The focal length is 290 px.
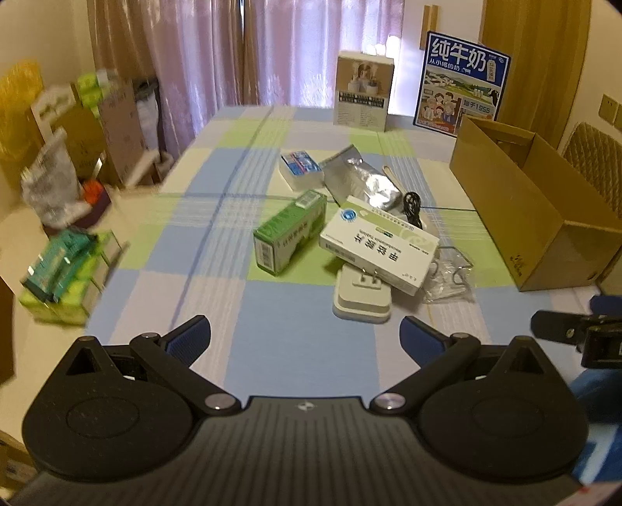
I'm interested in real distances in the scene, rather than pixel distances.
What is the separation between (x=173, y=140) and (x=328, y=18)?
114.1 cm

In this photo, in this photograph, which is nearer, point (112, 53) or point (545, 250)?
point (545, 250)

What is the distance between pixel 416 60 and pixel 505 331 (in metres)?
1.37

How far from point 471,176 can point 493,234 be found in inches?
5.05

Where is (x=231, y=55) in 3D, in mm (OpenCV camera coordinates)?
(-399, -1010, 1241)

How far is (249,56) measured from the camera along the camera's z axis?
1.25 m

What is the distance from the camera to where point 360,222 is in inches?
13.09

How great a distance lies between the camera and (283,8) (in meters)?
1.11

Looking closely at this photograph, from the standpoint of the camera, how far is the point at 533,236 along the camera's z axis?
0.31 m

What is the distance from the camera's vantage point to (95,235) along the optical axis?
1.971 ft

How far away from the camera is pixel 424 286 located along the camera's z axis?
0.34m

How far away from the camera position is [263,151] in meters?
0.57

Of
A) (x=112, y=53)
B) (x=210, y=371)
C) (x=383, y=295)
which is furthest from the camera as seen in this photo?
(x=112, y=53)

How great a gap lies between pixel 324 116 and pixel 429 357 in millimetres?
736

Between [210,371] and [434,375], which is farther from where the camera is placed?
[210,371]

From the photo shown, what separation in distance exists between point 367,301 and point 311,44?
1489mm

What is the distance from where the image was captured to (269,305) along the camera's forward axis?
0.32 meters

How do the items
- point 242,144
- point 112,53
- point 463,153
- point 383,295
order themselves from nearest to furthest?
1. point 383,295
2. point 463,153
3. point 242,144
4. point 112,53

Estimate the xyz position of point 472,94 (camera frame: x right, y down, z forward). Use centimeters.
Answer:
(42.9, -40.1, 59.0)

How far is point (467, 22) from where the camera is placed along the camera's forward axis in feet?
1.99

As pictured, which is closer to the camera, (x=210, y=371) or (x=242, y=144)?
(x=210, y=371)

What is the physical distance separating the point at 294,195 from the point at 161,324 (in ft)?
0.94

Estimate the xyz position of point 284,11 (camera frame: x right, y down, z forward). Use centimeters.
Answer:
(-12.0, -121.4, 112.0)
